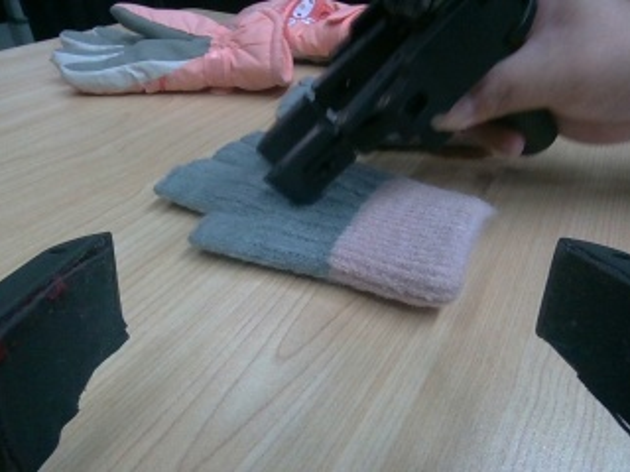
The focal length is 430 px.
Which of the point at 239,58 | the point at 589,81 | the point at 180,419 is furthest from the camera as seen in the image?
the point at 239,58

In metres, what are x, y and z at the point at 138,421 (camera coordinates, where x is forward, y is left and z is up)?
(0.132, 0.056, -0.059)

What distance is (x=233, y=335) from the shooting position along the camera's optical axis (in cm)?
16.1

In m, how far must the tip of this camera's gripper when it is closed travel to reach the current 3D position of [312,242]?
0.074

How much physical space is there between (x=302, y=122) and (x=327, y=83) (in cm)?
2.5

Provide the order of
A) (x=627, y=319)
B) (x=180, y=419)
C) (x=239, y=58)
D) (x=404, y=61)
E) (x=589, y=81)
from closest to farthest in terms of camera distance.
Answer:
1. (x=627, y=319)
2. (x=180, y=419)
3. (x=404, y=61)
4. (x=589, y=81)
5. (x=239, y=58)

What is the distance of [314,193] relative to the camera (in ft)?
0.674

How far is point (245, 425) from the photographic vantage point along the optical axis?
0.439 ft

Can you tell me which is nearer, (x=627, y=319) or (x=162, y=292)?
(x=627, y=319)

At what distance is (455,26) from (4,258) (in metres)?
0.215

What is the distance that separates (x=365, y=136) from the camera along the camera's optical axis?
0.607ft

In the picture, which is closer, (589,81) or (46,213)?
(589,81)

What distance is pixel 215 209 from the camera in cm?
21.1

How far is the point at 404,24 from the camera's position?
7.87 inches

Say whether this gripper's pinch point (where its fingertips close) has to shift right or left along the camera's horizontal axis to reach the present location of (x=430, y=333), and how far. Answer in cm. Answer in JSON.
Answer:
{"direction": "right", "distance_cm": 4.1}

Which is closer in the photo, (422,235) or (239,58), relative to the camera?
(422,235)

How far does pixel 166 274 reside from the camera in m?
0.185

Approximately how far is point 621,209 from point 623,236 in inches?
1.12

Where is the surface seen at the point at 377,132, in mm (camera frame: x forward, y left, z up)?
(182, -26, 44)

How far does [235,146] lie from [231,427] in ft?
0.555

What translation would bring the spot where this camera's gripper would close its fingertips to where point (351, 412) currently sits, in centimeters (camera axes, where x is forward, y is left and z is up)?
(2.6, -0.9, -5.0)

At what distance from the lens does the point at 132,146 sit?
0.277m

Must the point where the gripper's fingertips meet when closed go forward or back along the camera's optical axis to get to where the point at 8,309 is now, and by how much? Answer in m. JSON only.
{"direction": "back", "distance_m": 0.054}

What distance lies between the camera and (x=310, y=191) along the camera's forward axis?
20.4 centimetres

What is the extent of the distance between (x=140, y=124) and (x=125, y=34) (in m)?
0.133

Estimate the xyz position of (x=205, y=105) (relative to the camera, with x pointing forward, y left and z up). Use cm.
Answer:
(33.4, 8.7, 10.4)

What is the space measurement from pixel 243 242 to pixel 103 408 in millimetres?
84
